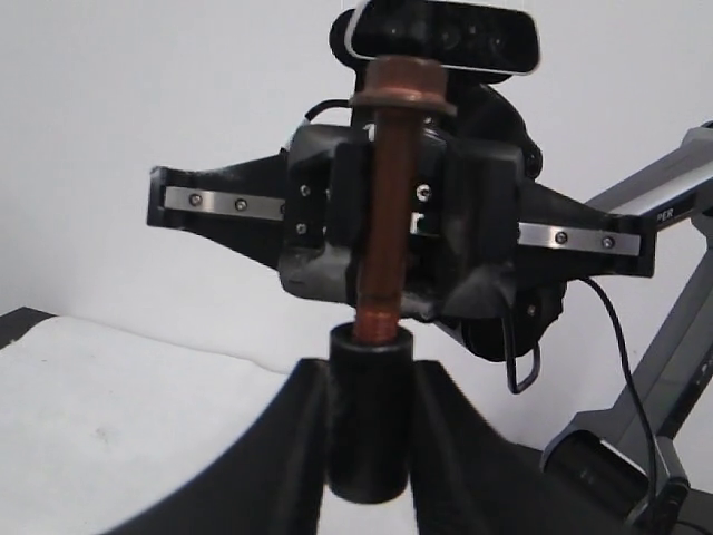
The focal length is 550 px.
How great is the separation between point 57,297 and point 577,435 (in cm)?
68.7

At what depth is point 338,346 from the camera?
105mm

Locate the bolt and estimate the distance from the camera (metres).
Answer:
(390,201), 0.104 metres

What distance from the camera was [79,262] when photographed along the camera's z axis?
756 millimetres

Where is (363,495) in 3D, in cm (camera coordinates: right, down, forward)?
(0.1, 4.7, 10.4)

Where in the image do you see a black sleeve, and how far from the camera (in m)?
(370,414), 0.103 m

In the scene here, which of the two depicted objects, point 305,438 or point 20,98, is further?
point 20,98

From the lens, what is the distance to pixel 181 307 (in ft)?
2.510

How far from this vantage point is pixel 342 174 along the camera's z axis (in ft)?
0.352

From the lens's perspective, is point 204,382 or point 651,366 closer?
point 651,366

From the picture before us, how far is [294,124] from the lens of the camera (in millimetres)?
660

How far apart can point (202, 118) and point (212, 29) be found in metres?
0.102

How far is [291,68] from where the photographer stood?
0.641m

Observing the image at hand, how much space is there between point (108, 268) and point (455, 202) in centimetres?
72.6

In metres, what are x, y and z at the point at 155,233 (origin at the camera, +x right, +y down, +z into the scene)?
(-0.268, -0.013, 0.731)

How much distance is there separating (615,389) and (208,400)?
531mm

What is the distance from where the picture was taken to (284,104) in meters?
0.654

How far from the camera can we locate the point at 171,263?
29.29 inches

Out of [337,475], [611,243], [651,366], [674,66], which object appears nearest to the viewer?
[337,475]
